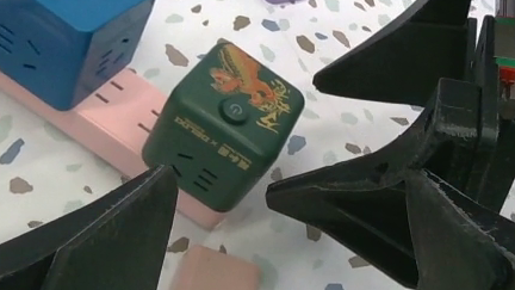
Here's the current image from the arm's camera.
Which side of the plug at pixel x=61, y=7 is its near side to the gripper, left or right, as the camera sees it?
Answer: right
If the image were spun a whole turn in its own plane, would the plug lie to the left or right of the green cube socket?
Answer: left
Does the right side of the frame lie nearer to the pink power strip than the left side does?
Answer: no
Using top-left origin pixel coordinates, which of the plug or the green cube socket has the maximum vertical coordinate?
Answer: the green cube socket
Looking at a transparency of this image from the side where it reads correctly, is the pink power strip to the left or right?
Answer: left
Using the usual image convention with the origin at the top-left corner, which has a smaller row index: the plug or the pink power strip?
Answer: the plug
